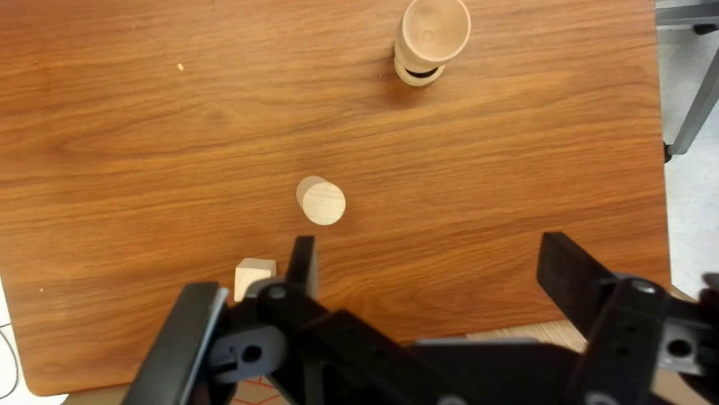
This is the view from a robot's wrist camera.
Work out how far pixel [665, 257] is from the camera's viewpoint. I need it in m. Close to 0.367 m.
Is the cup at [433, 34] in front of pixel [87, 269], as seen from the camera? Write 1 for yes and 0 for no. 1
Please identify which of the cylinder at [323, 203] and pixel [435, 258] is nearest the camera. The cylinder at [323, 203], I think.
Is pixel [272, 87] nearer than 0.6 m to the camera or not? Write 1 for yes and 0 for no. 1
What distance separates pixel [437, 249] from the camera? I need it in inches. Roughly 14.1 in.
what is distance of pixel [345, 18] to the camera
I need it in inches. I'd say 13.3 in.
